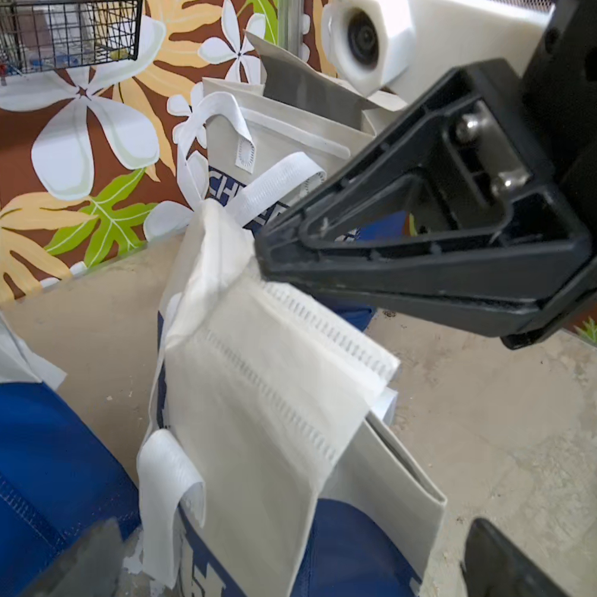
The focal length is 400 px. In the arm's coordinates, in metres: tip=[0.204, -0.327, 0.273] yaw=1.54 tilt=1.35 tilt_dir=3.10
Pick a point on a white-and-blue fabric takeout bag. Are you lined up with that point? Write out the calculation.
White-and-blue fabric takeout bag: at (273, 438)
Spot straight below the gripper: (293, 570)
Gap right in the image ≈ -0.007 m
Gap up in the image ≈ 0.021 m
Image right, in the arm's axes = (cos(yaw), sin(yaw)) = (cos(1.54), sin(1.54)) = (0.031, 1.000)
Image up, in the arm's axes = (-sin(yaw), cos(yaw)) = (-1.000, 0.031)
Move = gap right · image right + gap up · image up = -0.007 · (0.031, 1.000) + 0.021 · (-1.000, 0.031) = (-0.021, -0.006) m
Goal = tip + move = (0.204, -0.327) + (-0.021, -0.006) = (0.183, -0.333) m
Distance to move = √((-0.021)² + (-0.006)²) = 0.022 m
Lined up (within 0.02 m)? 0.022 ≥ 0.02, so no
